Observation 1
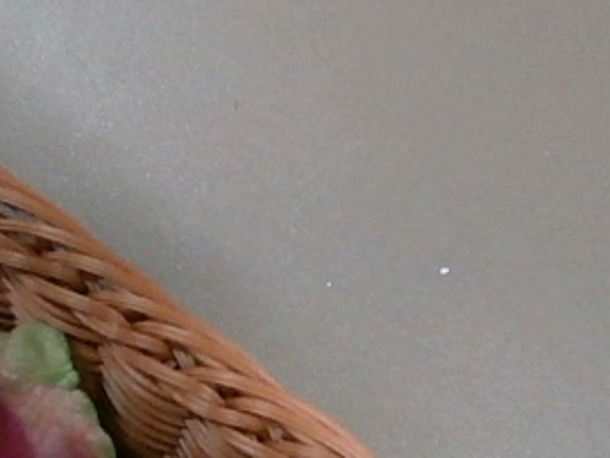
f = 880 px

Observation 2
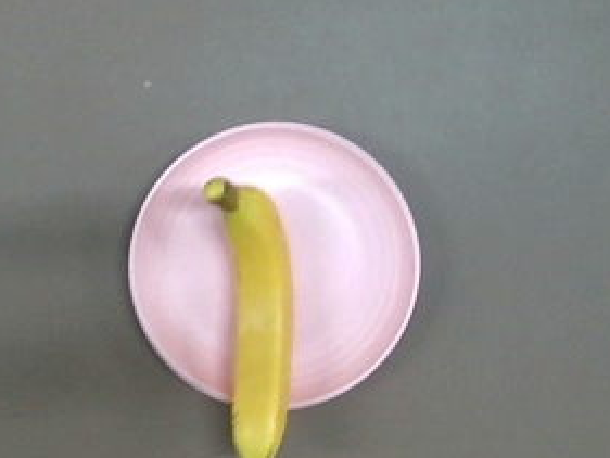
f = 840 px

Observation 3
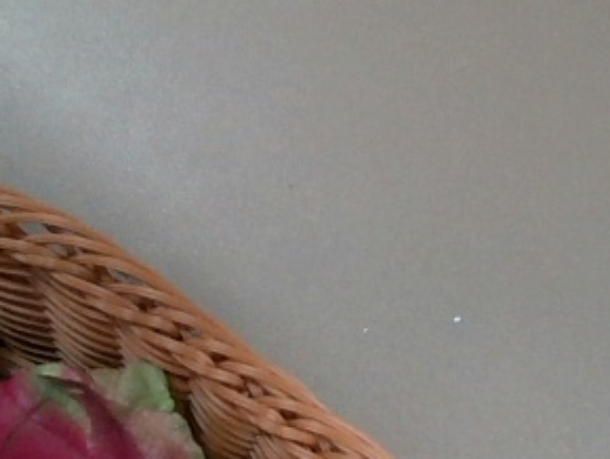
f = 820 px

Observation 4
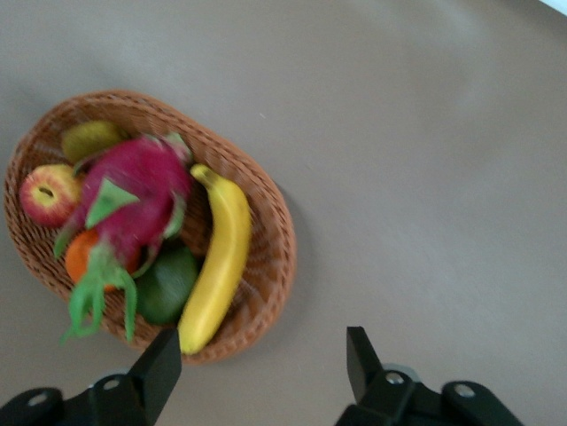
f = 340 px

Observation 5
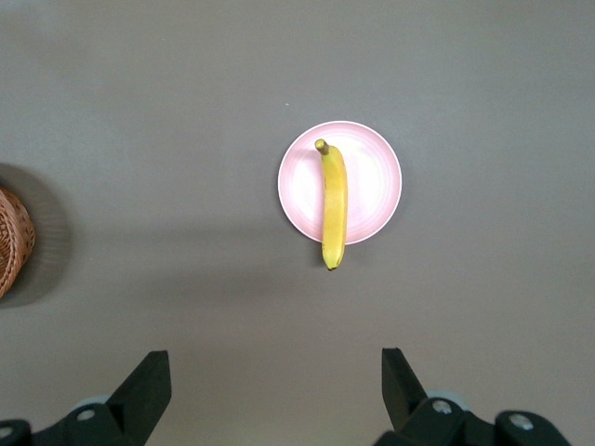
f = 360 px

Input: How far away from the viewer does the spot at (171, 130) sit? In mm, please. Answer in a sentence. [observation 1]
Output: The camera is 251 mm from the spot at (171, 130).
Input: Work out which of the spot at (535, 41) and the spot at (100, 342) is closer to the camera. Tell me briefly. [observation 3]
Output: Closer: the spot at (100, 342)
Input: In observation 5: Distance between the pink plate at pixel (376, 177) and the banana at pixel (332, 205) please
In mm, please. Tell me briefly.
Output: Roughly 96 mm.
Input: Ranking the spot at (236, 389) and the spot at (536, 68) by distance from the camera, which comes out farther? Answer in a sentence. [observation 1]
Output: The spot at (536, 68) lies farther out.
